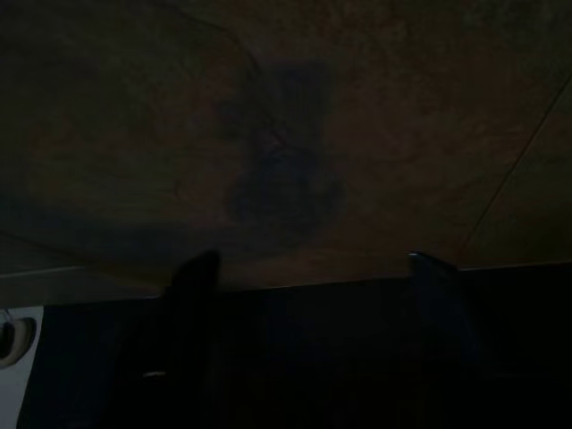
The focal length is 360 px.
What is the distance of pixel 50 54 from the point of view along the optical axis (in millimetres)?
166

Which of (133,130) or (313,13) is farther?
(133,130)

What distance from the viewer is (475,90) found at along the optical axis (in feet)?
0.650

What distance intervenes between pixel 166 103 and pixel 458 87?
161 mm

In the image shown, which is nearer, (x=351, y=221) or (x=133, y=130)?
(x=133, y=130)

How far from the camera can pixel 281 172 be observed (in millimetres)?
275

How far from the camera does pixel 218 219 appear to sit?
0.358 metres

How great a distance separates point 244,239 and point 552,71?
31.8 cm

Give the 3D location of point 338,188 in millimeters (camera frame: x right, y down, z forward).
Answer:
(44, -16, 302)

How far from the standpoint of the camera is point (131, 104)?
0.199 meters

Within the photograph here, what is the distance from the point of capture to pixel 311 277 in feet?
2.088

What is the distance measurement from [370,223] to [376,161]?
134mm

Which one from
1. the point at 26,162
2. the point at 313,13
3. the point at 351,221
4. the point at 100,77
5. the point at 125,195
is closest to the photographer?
the point at 313,13

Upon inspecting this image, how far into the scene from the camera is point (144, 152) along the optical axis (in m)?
0.243

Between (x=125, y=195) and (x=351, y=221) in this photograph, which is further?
(x=351, y=221)

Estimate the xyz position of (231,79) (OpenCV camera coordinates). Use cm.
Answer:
(-2.8, -6.6, 18.4)

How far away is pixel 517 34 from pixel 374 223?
0.242 m

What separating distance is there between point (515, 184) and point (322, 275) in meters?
0.369

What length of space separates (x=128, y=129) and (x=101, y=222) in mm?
174

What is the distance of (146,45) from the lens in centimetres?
16.3

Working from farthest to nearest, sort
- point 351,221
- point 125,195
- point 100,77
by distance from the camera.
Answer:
point 351,221, point 125,195, point 100,77

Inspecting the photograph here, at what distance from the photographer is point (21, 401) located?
0.824m

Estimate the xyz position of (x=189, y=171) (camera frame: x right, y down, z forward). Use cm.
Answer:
(-7.2, -2.7, 26.9)
